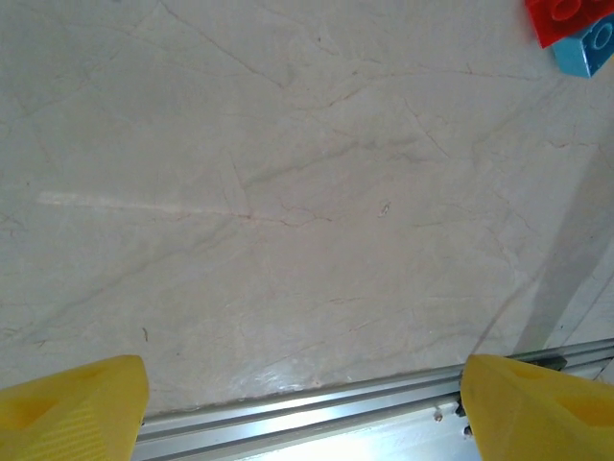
Input: If you cut the photo in half but wanted to keep the blue lego at (x=580, y=53), which half would you throw away, right or left?
1. left
2. right
Output: 1
Input: To push the red lego at (x=557, y=19) off the nearer of the photo's left and right edges, which side of it do I poke, right or left?
1. right
2. left
Output: 2
